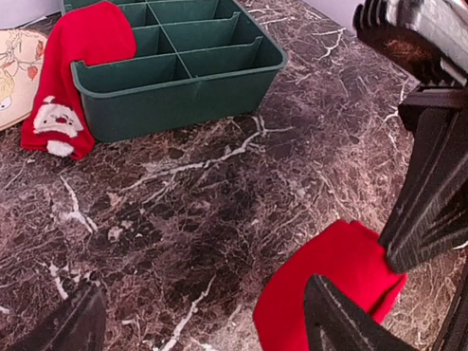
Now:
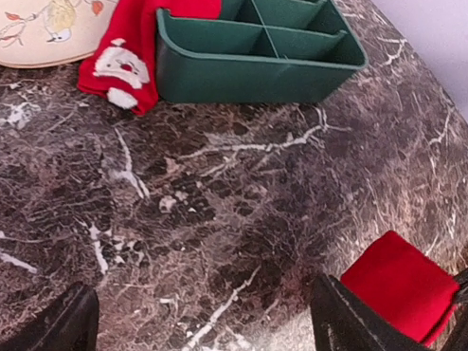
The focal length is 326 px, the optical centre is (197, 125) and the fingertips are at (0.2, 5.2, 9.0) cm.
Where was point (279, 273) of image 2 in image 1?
[236, 279]
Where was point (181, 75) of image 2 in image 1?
[106, 116]
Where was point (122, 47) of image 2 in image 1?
[53, 103]
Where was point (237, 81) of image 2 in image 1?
[158, 109]
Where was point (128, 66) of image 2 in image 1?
[62, 119]
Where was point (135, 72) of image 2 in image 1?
[69, 123]
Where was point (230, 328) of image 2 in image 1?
[196, 339]
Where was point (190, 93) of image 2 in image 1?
[122, 130]
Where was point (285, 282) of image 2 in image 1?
[245, 286]
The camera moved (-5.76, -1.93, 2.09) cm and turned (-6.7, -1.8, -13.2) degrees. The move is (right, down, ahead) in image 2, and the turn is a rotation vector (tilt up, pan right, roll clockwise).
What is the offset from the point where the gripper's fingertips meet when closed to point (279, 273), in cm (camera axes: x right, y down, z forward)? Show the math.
Match in image 1: (236, 279)
Lens distortion: too large to triangulate
Depth by eye ≈ 26.4 cm
Right of the camera ≈ 7.3 cm
Down from the camera ≈ 13.2 cm
Offset = (right, down, depth) - fingertips = (7.3, 13.2, 26.4) - (0.2, 5.2, 9.0) = (7.1, 8.0, 17.4) cm
Would closing now pinch that exact spot? no
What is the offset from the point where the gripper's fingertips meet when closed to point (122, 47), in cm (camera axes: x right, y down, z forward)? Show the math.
Match in image 1: (53, 103)
Lens distortion: too large to triangulate
Depth by eye ≈ 30.2 cm
Right of the camera ≈ -7.2 cm
Down from the camera ≈ -7.5 cm
Offset = (right, down, depth) - fingertips = (-7.2, -7.5, 30.2) - (0.2, 5.2, 9.0) = (-7.4, -12.7, 21.2) cm
Would closing now pinch that exact spot? no
